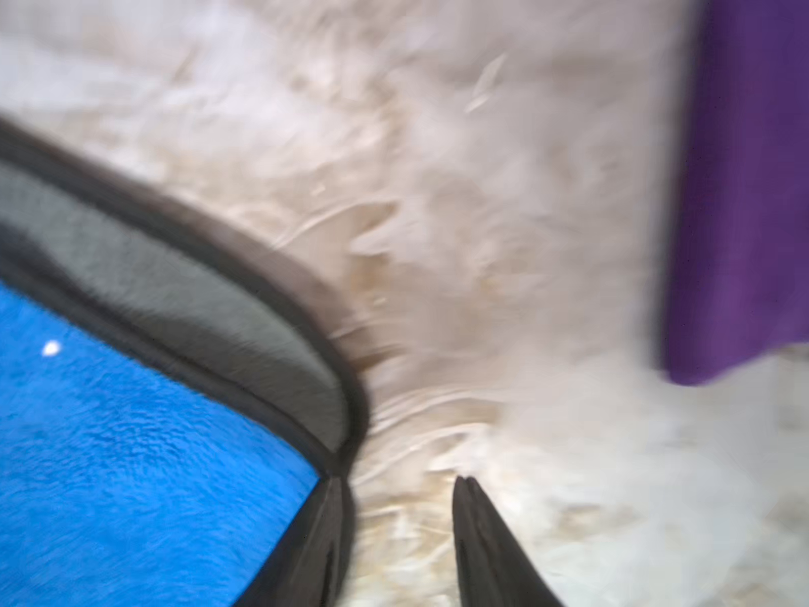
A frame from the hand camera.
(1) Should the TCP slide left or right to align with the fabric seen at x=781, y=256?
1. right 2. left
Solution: 1
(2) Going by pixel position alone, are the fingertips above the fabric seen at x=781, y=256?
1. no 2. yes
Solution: 1
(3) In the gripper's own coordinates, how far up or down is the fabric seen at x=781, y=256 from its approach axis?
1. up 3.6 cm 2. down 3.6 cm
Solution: 1
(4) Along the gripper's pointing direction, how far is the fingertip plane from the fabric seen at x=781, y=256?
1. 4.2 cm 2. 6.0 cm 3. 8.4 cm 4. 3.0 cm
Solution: 3
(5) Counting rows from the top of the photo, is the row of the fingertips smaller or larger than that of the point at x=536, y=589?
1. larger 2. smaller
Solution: 2
